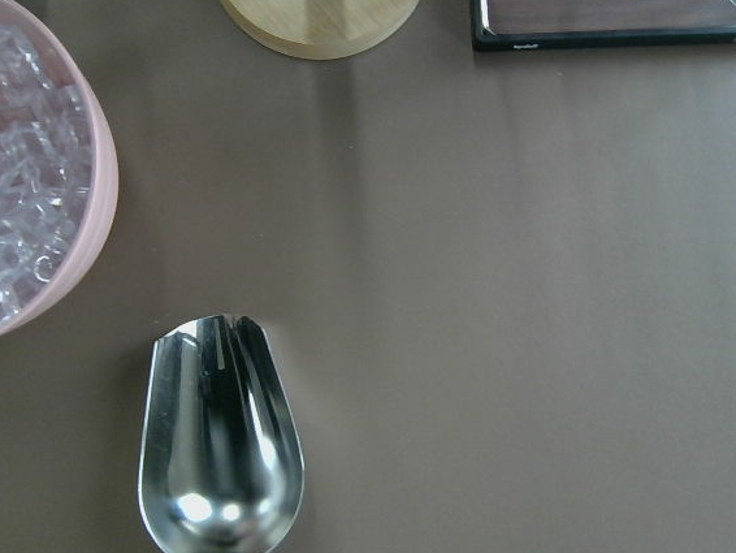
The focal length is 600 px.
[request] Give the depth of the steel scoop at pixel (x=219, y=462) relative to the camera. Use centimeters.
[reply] 36 cm
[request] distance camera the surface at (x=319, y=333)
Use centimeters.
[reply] 39 cm
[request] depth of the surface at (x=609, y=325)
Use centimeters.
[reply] 39 cm
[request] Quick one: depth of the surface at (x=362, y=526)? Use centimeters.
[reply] 39 cm
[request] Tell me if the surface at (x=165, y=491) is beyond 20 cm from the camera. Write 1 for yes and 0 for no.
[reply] 1
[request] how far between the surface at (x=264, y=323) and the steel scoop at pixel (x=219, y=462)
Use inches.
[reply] 4 in
